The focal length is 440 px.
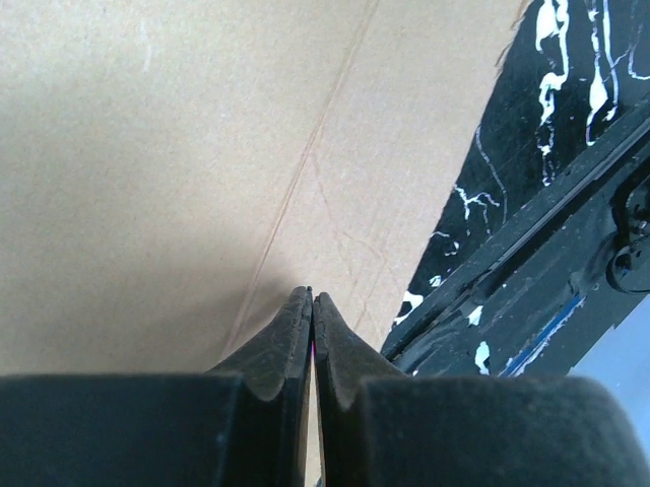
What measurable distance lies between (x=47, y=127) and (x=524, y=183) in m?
0.207

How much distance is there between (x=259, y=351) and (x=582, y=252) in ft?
0.854

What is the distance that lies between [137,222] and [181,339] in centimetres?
4.4

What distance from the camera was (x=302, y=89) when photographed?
0.145 meters

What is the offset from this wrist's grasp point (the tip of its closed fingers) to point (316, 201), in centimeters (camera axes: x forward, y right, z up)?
(1.2, 0.2, 3.4)

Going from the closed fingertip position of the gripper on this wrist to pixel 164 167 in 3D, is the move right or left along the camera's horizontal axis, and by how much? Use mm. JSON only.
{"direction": "left", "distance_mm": 43}

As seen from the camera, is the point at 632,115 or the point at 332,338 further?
the point at 632,115

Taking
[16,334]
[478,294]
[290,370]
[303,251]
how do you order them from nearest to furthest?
[290,370] → [16,334] → [303,251] → [478,294]

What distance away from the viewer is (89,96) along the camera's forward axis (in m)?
0.115

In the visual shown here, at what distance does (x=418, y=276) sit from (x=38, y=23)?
166mm

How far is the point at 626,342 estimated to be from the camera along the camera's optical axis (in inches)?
13.93

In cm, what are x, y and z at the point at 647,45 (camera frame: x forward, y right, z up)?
(24.5, 17.9, 11.0)

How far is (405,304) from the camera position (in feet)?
0.676

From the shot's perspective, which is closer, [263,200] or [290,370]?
[290,370]

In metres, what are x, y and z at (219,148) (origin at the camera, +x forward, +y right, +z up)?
(0.137, -0.033, 0.030)

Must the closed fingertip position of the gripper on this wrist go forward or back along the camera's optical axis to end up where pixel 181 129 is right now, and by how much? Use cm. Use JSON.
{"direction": "back", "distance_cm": 2.0}

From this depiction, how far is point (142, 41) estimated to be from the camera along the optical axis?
0.117 meters

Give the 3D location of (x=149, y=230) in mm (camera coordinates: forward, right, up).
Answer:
(133, -54, 4)

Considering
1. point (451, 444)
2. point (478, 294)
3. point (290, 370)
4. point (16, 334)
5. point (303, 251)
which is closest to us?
point (451, 444)

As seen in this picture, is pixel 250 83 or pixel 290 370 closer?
pixel 290 370

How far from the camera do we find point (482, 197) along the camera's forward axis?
0.212 metres

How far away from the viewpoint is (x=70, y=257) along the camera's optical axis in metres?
0.124

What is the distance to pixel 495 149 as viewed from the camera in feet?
0.675

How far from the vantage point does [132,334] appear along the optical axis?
0.140 m

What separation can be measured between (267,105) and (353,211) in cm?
5.3

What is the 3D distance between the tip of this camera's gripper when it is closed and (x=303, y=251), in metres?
0.023

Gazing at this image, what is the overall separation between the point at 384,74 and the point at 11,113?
116mm
